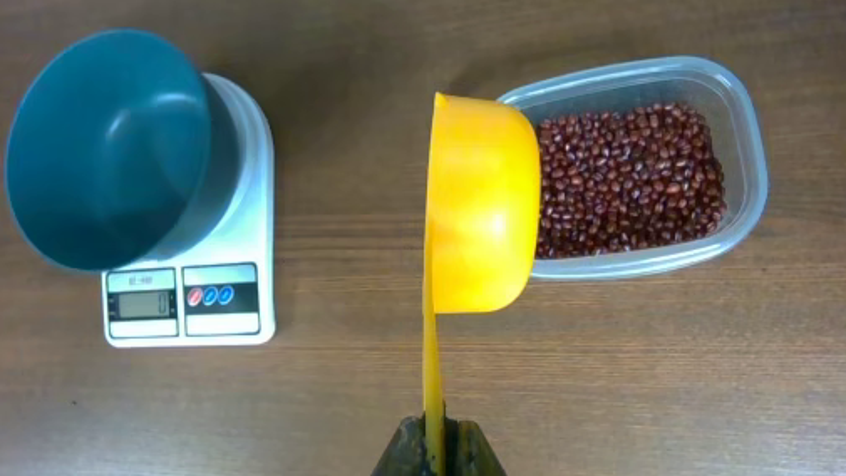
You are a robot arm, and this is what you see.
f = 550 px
Query: Can I get the width of the teal bowl at pixel (123,155)?
A) 0.721 m
B) 0.350 m
C) 0.170 m
Result: C
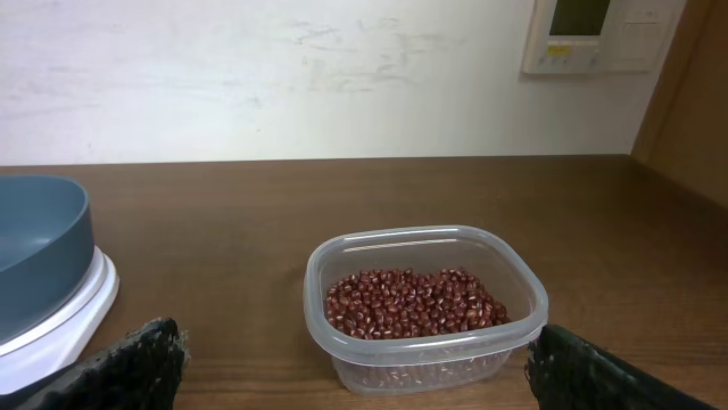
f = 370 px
Query: Can I get the width of the bowl at pixel (400,366)?
A) 0.072 m
B) 0.158 m
C) 0.345 m
D) 0.033 m
Result: B
